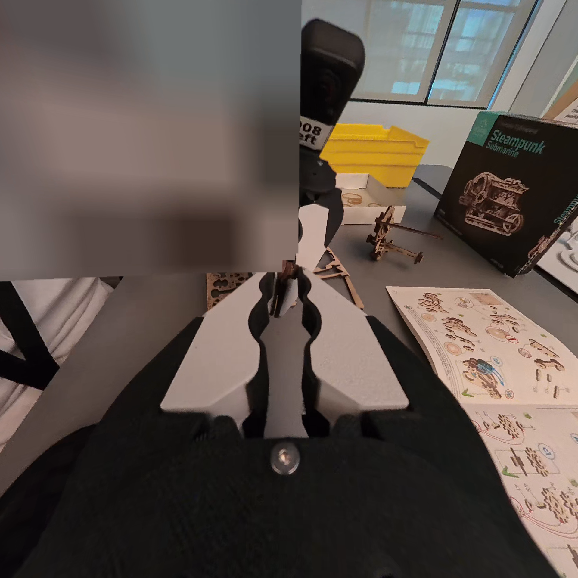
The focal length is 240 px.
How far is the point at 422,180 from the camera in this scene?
652 millimetres

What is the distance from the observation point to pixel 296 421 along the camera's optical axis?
7.51 inches

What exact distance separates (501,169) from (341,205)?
30.2cm

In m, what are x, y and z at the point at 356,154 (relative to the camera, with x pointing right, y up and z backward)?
(0.149, 0.295, -0.533)

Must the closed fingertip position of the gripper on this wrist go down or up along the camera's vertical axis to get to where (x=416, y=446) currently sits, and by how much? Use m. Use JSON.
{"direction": "down", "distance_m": 0.049}

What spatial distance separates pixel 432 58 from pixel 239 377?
345.9cm

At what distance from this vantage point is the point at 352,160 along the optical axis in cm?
54.3

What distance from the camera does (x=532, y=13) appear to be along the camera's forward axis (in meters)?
2.135

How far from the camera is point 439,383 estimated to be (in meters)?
0.069

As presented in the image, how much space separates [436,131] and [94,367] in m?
3.506

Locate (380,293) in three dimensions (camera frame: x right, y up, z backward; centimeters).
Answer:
(11.6, -0.6, -30.8)

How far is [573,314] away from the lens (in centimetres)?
29.4

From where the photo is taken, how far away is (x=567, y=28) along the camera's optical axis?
2.063 m

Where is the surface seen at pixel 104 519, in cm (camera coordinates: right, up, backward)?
(-3.2, -4.0, -4.2)

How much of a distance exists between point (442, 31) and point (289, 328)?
3380 mm

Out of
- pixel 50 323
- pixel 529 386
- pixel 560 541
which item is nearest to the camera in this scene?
pixel 560 541

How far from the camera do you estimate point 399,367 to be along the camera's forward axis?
0.074 metres

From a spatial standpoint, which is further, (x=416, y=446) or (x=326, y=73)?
(x=326, y=73)

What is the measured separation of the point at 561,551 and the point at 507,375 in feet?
0.362

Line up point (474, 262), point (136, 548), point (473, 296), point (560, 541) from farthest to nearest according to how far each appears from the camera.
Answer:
point (474, 262)
point (473, 296)
point (560, 541)
point (136, 548)

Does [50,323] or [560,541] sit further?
[50,323]

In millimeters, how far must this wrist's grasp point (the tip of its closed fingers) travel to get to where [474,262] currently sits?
357

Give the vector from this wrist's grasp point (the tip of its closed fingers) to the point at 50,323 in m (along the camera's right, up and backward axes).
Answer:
(-0.235, -0.048, -0.087)

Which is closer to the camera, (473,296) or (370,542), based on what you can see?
(370,542)

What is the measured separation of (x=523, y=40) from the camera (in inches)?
87.30

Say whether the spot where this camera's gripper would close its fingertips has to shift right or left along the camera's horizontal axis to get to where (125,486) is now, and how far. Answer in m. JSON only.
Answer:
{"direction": "left", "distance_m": 0.032}

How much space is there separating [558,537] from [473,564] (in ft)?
0.664
